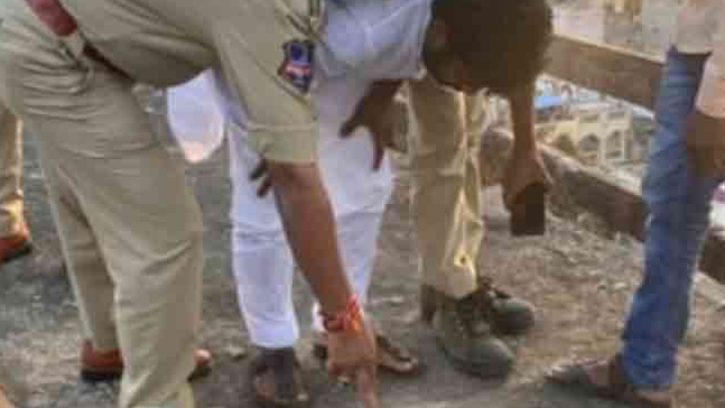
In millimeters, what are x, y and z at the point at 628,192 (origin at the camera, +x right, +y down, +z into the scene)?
(907, -40, 4124)

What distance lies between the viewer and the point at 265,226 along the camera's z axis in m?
3.13

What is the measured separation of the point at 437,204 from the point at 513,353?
0.49 meters

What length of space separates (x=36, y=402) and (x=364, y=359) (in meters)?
1.22

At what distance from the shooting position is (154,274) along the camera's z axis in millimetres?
2800

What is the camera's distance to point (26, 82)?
8.90ft

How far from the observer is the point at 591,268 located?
4120mm

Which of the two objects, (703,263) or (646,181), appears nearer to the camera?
(646,181)

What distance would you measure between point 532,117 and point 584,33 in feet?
3.92

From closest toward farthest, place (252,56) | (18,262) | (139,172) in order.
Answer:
(252,56)
(139,172)
(18,262)

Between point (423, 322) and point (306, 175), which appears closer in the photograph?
point (306, 175)

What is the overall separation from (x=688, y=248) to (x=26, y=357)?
74.4 inches

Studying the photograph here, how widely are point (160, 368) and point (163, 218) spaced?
36 centimetres

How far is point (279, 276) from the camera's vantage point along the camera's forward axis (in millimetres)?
3182

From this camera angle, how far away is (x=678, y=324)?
3120 millimetres

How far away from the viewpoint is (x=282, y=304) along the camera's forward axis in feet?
10.6

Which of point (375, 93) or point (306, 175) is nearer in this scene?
point (306, 175)

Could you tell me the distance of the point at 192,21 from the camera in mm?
2450

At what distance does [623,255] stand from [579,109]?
58.7 inches

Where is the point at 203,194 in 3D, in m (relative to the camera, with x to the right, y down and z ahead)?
(-0.63, -0.04, 4.86)

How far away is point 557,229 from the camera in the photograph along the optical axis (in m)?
4.44

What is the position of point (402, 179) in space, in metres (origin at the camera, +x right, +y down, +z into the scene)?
(0.17, -0.10, 5.10)

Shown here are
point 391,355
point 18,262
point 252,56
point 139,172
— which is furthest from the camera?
point 18,262
